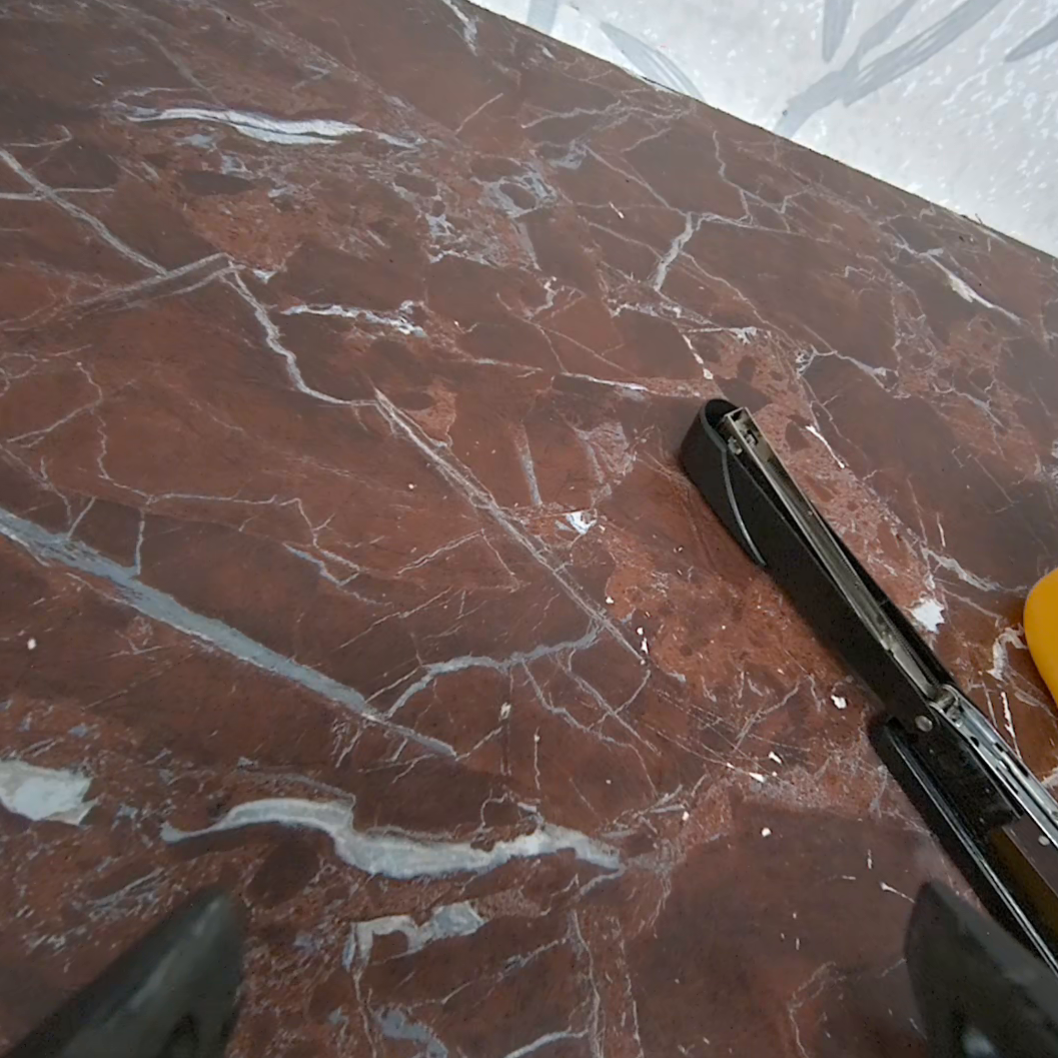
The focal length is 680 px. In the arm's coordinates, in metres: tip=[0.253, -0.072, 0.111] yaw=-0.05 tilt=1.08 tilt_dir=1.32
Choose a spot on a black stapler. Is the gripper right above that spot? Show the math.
Black stapler: at (841, 587)
Spot straight below the gripper: (422, 969)
Offset right in the image: about 0.145 m
Offset up in the image: about 0.120 m
Image right, in the arm's axes = (cos(yaw), sin(yaw)) = (cos(-0.05), sin(-0.05)) = (0.999, -0.050)
Image up, in the arm's axes = (-sin(yaw), cos(yaw)) = (0.050, 0.999)
Move = offset right * image right + offset up * image up = 0.145 * (0.999, -0.050) + 0.120 * (0.050, 0.999) = (0.151, 0.113) m
Goal = tip + move = (0.253, -0.072) + (0.151, 0.113) = (0.404, 0.041) m
Distance to move = sqrt(0.151^2 + 0.113^2) = 0.189 m
Lined up (within 0.02 m)? 0.189 >= 0.02, so no
